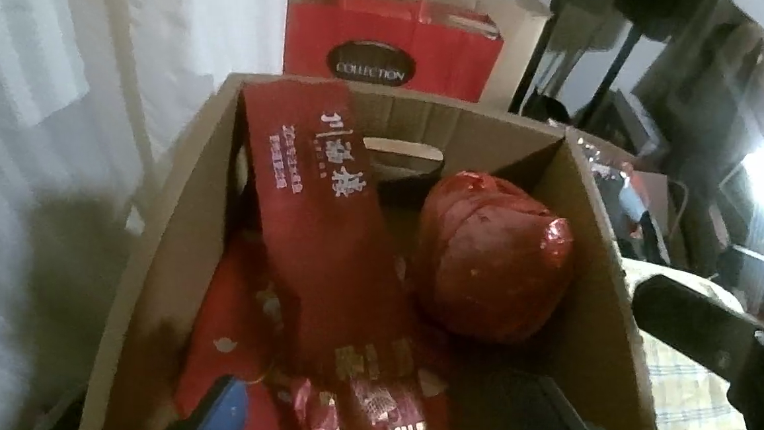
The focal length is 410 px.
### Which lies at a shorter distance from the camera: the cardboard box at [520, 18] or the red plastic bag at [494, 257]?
The red plastic bag

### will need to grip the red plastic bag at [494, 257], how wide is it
Approx. 8 centimetres

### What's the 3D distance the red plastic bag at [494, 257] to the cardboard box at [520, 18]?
Approx. 47 centimetres

